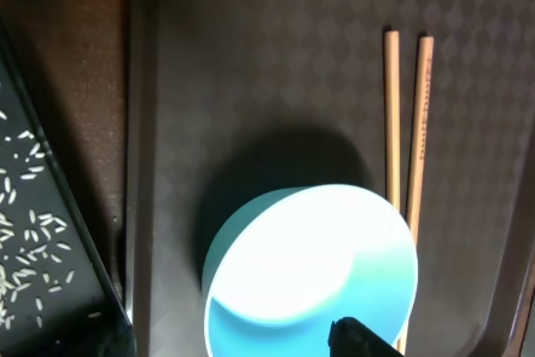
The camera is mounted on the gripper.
### If I wanted my jaws lined up with the light-blue bowl at (312, 259), how far would I slide sideways?
[1] right 50 mm
[2] left 50 mm
1

### Depth to the light-blue bowl at (312, 259), please.
[1] 132 mm
[2] 239 mm
2

